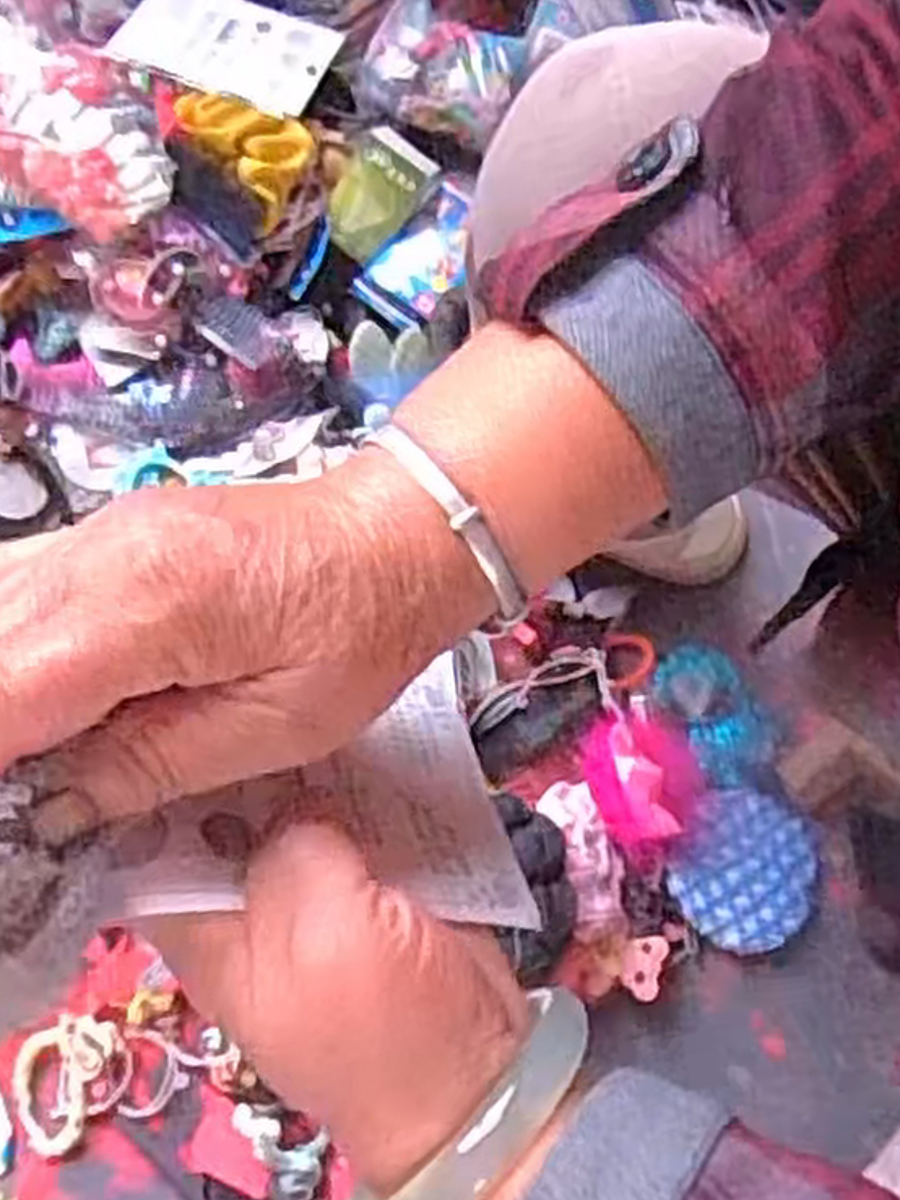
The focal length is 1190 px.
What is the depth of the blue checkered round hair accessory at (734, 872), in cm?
75.4
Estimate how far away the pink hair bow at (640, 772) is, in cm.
72.8
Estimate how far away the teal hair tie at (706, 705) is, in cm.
77.5
